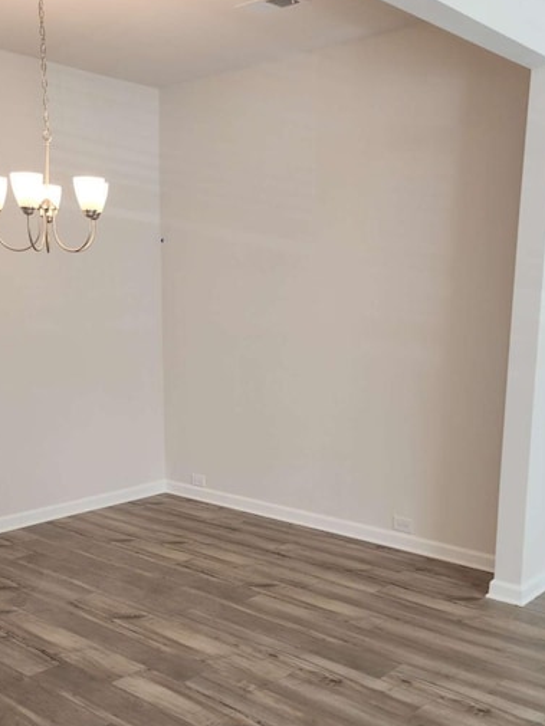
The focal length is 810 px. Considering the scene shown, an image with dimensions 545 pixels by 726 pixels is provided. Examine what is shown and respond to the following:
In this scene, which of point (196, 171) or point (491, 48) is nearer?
point (491, 48)

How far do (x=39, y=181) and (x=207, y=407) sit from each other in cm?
251

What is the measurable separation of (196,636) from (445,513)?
1.79 meters

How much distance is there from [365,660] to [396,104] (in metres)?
3.03

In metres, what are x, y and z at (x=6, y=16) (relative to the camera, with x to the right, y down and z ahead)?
(-1.36, -1.75, 4.27)

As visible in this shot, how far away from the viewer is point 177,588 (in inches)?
158

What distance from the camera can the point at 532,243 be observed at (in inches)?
152

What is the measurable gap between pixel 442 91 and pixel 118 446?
10.0 feet

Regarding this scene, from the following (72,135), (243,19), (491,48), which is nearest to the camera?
(491,48)

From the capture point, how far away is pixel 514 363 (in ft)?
12.8

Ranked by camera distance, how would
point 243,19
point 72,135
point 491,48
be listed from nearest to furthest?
1. point 491,48
2. point 243,19
3. point 72,135

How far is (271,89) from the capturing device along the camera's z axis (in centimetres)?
525

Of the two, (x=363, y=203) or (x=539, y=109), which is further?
(x=363, y=203)

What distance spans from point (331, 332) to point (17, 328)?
1951 mm

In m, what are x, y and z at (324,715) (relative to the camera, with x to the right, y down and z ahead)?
(0.19, 1.26, 2.79)

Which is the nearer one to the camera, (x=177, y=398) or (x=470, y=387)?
(x=470, y=387)

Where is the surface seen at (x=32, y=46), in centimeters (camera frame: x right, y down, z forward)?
(-140, -182, 484)

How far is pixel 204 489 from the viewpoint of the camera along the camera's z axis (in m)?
5.82

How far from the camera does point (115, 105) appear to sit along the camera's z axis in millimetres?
5564

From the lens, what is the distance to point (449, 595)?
13.2 feet

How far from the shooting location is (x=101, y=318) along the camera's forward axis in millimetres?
5543

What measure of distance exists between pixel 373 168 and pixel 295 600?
2489 millimetres

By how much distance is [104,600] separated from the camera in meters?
3.83
